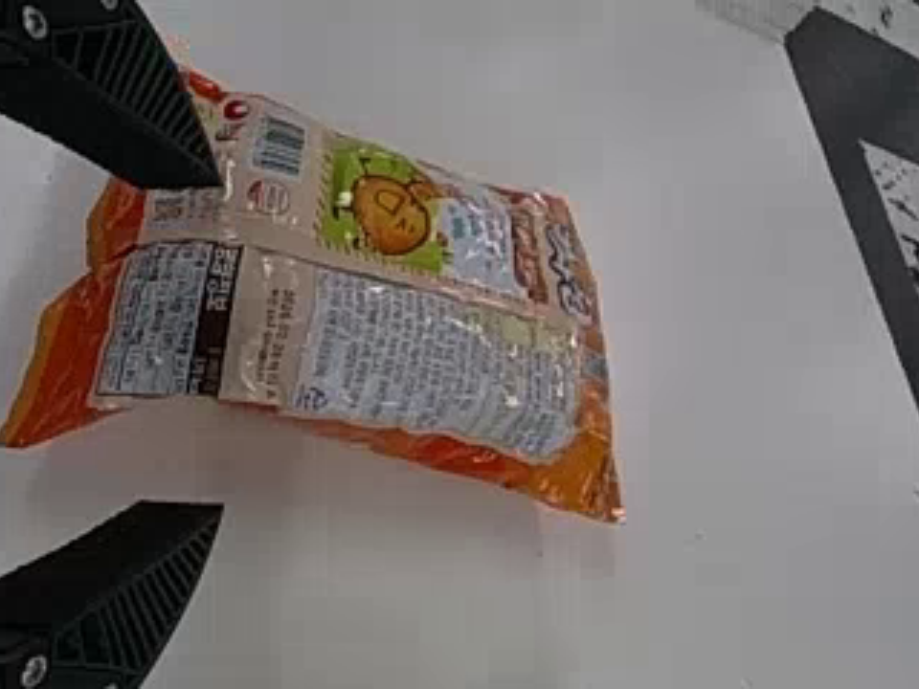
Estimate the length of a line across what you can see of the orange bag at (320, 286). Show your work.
Physical size ≈ 20.8 cm
Opposite edges: (90, 258), (597, 321)
Size in pixels = √((597 − 90)² + (321 − 258)²) = 511 px
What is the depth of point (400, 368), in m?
0.223
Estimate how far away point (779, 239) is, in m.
0.465
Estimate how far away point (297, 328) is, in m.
0.208
